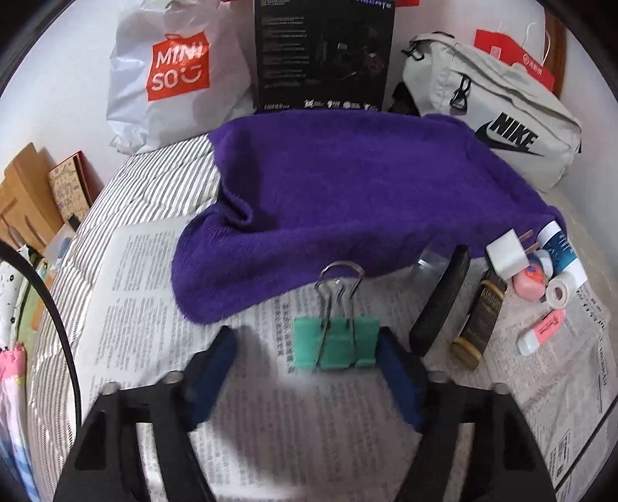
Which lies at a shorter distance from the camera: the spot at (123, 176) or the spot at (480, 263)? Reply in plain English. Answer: In the comparison between the spot at (123, 176) and the spot at (480, 263), the closer to the camera is the spot at (480, 263).
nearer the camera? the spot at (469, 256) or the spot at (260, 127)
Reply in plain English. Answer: Of the spot at (469, 256) and the spot at (260, 127), the lower depth value goes to the spot at (469, 256).
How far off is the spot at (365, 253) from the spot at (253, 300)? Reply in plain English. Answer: The vector from the spot at (253, 300) to the spot at (365, 253) has a length of 6.7 cm.
